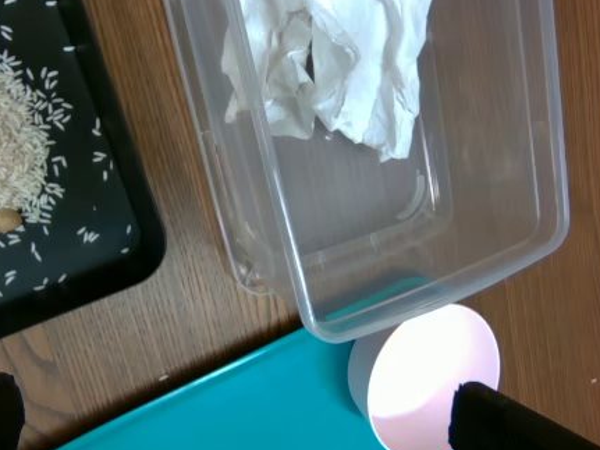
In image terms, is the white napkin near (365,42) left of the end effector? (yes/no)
No

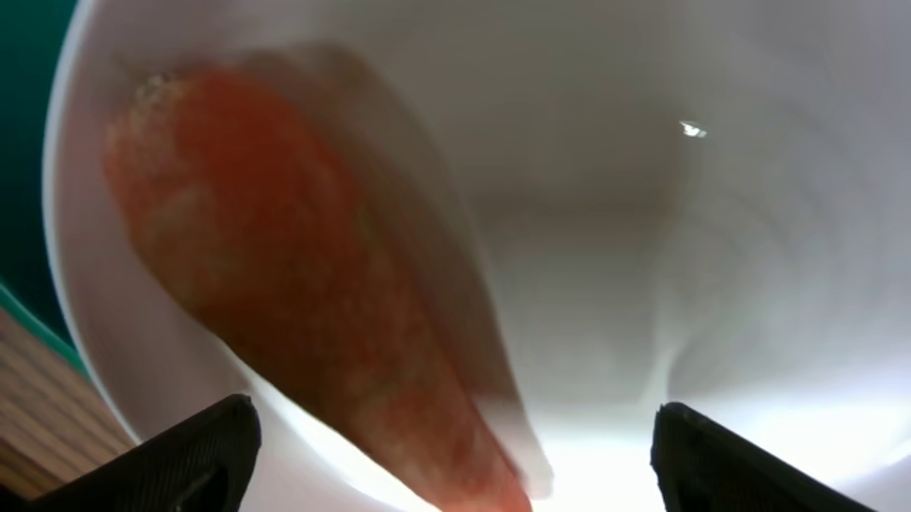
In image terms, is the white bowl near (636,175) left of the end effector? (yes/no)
No

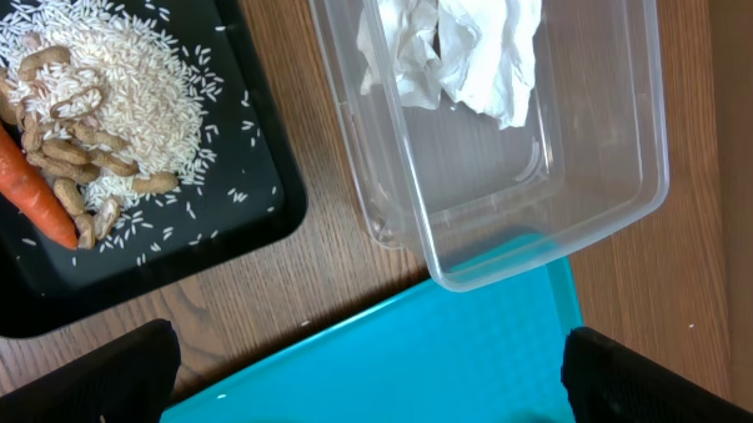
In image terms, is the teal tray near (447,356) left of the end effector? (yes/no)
No

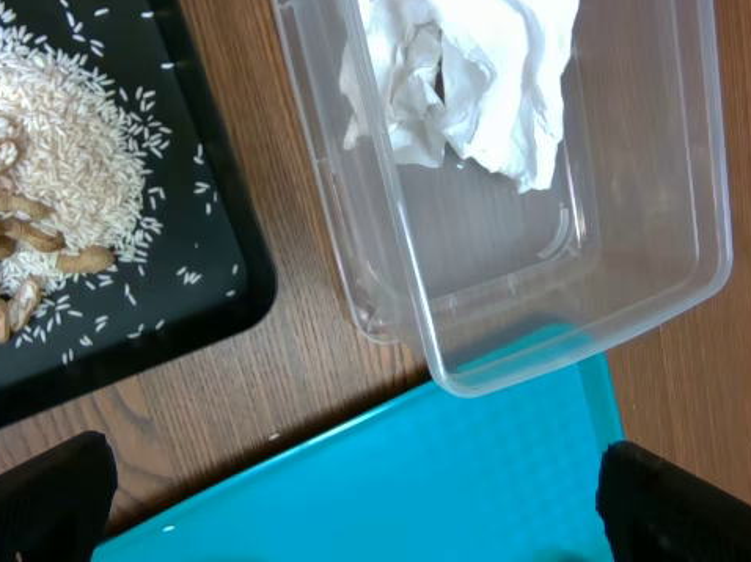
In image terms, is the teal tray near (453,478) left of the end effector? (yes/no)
No

